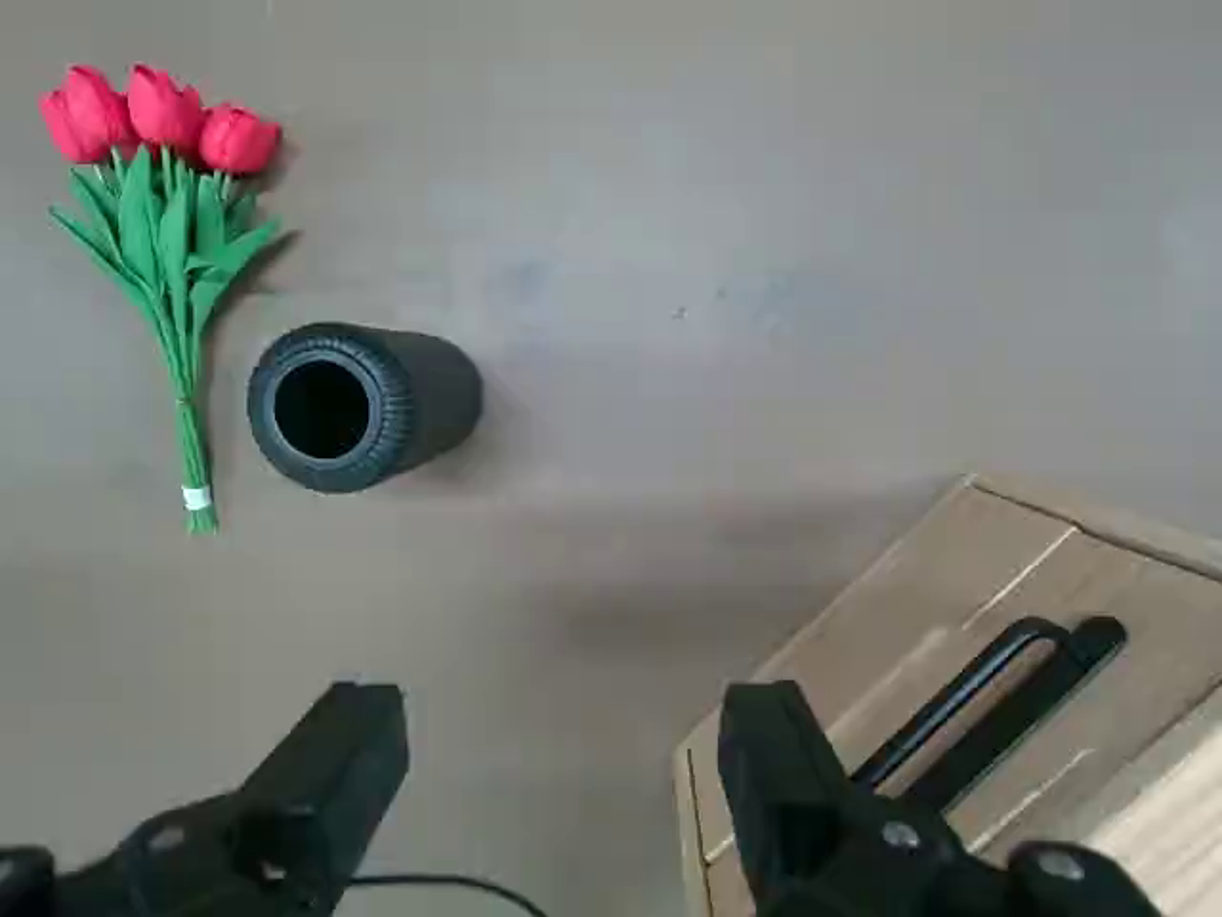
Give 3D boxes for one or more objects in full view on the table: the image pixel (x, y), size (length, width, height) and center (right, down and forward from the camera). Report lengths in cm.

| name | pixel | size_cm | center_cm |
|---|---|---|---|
| black vase | [335, 407] | [8.9, 8.6, 20.1] | [-14.3, -3.8, 48.9] |
| pink tulip bouquet | [167, 216] | [31.3, 17.7, 9.6] | [-36.1, -11.5, 54.1] |

